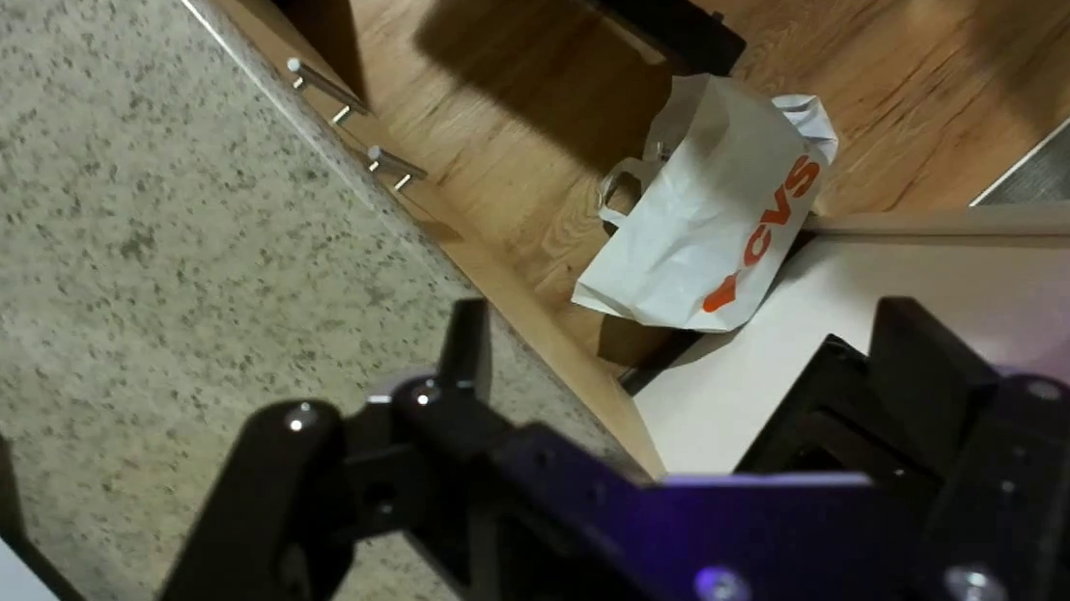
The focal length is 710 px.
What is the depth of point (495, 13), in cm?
117.7
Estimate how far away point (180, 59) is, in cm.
37.2
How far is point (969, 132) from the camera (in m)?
1.16
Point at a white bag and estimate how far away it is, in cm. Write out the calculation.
Location: (721, 210)
Opposite edges: (675, 328), (742, 84)
Size in pixels = √((742 − 675)² + (328 − 84)²) = 253 px
Actual size ≈ 33.3 cm
Distance = focal length × actual size ÷ size in pixels = 710 × 33.3 ÷ 253 = 93.5 cm
